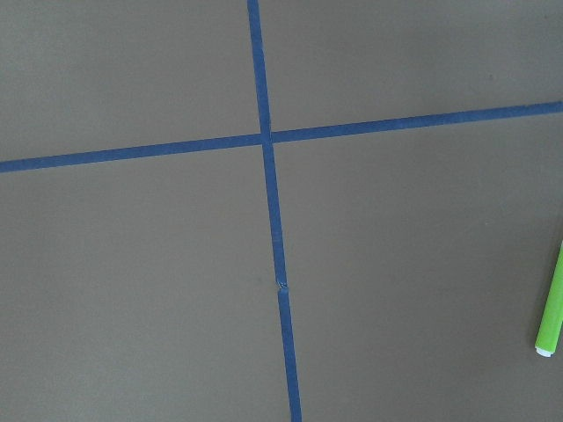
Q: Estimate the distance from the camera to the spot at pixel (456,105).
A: Approximately 36.7 cm.
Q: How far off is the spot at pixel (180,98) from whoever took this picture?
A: About 36.9 cm.
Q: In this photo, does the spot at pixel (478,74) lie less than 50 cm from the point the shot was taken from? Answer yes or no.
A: Yes.
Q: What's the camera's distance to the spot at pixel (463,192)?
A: 36.9 cm from the camera.
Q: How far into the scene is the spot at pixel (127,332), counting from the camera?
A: Depth: 37.6 cm.
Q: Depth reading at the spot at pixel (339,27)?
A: I'd estimate 36.6 cm.
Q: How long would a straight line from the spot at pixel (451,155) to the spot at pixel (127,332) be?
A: That's roughly 33.7 cm.
